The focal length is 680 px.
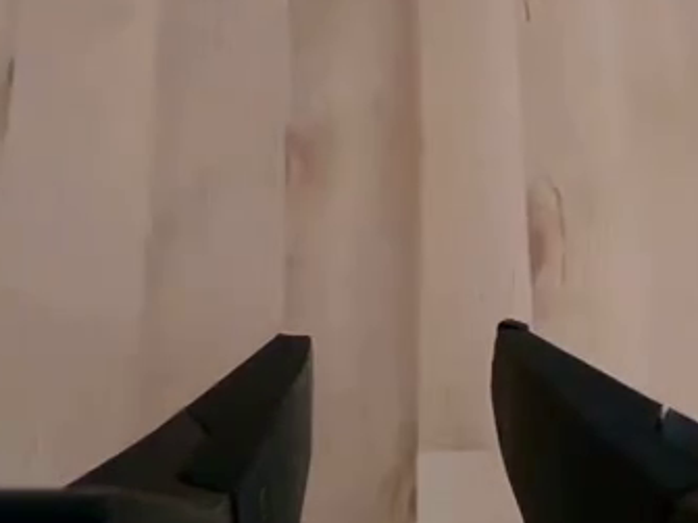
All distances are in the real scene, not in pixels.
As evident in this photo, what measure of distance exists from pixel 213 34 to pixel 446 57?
0.091 metres

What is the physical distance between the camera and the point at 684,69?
0.944ft

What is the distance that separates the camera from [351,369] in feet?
0.771

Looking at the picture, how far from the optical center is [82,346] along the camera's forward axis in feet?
0.711

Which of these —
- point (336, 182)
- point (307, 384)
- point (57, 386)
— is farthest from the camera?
point (336, 182)

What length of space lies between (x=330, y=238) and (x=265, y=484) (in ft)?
0.572

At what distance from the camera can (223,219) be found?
0.767 feet

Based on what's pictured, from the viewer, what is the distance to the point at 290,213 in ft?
0.785

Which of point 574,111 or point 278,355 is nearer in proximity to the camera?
point 278,355

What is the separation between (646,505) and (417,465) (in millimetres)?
177

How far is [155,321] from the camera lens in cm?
22.3

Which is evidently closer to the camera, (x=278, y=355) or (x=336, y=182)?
(x=278, y=355)

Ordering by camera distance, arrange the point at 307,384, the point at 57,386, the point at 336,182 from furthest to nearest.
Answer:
the point at 336,182
the point at 57,386
the point at 307,384

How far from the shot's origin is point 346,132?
0.817ft

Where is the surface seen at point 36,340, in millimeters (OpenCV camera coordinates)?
(-99, 25, 214)

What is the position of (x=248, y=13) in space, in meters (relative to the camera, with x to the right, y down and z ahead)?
(-0.038, -0.093, 0.249)

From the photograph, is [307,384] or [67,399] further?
[67,399]

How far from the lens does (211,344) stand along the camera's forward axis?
0.226 meters

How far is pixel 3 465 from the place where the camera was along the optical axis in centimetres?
20.6

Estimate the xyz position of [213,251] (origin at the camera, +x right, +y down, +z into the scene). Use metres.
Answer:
(-0.046, -0.004, 0.231)

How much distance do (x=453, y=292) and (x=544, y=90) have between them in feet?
0.306

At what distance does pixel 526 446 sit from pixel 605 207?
0.197 metres

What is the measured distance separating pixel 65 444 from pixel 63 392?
0.016m
